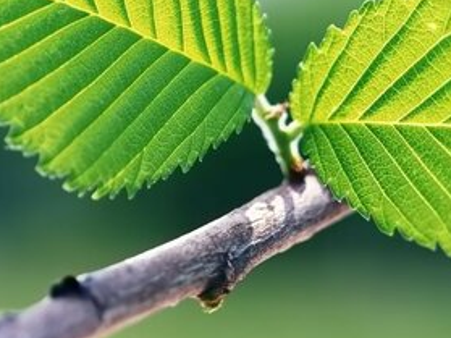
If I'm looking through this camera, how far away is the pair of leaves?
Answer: About 297 mm.
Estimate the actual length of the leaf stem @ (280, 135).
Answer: About 12 mm.
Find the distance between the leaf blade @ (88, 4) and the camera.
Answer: About 287 mm.
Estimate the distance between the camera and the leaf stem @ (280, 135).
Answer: About 294 mm.
